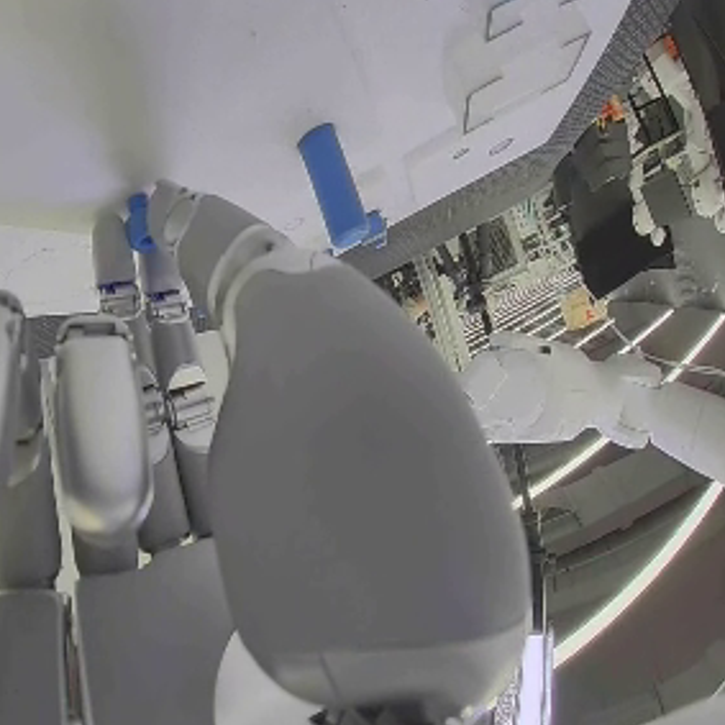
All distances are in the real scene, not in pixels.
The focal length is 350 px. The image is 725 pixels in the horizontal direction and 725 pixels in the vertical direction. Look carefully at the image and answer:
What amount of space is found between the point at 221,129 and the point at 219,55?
0.03 metres

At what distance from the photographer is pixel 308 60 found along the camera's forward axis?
97 mm

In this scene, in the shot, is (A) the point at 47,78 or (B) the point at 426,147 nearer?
(A) the point at 47,78

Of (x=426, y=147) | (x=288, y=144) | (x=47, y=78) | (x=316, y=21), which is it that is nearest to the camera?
(x=47, y=78)

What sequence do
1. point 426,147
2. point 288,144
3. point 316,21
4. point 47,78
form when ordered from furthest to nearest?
point 426,147
point 288,144
point 316,21
point 47,78

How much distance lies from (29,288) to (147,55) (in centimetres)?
13.4

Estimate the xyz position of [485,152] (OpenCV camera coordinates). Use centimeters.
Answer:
(10.5, -12.8, 25.4)

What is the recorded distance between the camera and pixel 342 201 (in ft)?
0.41

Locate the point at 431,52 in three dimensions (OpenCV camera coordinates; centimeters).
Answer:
(3.5, -9.8, 12.1)

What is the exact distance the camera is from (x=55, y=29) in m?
0.04

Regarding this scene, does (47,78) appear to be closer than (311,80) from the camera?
Yes

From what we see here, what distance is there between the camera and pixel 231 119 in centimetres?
10.3

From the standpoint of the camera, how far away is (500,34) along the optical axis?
0.12m

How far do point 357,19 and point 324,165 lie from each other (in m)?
0.05

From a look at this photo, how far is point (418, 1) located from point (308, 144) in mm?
62

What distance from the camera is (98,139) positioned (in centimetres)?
7.5

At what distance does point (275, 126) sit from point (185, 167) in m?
0.04

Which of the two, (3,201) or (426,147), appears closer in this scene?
(3,201)

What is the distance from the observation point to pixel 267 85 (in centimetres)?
9.8

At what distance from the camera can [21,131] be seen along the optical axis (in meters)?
0.05

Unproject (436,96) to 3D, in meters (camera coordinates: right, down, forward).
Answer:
(0.043, -0.101, 0.152)

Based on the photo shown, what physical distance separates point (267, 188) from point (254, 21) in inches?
3.61

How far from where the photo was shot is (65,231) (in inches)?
4.00
